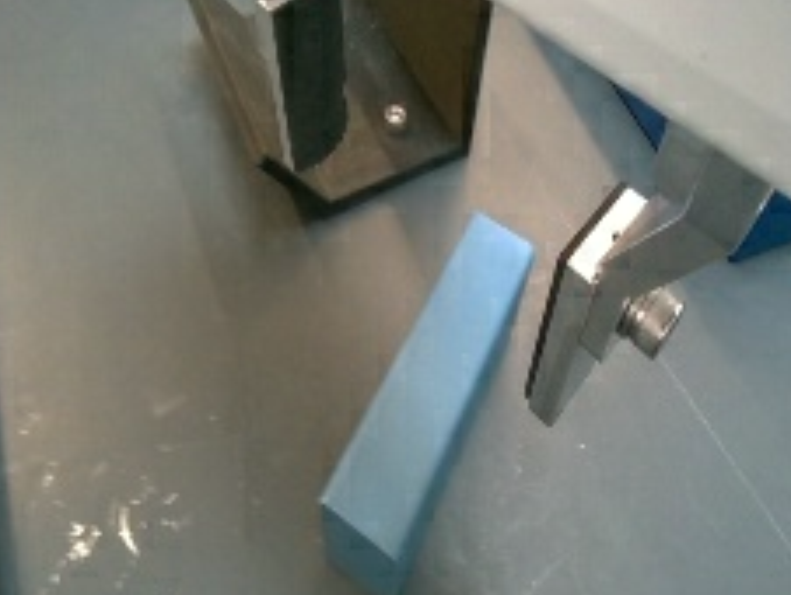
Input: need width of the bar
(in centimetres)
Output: Something like 2.7 cm.
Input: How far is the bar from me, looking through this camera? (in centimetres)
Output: 16.6 cm, roughly.
